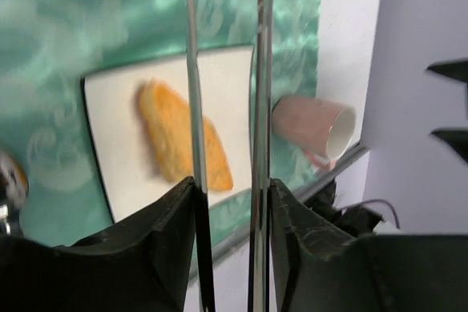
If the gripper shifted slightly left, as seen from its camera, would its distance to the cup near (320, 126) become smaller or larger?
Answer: Larger
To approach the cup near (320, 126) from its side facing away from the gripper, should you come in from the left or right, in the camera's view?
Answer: Right
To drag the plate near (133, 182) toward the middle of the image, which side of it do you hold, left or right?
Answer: Right
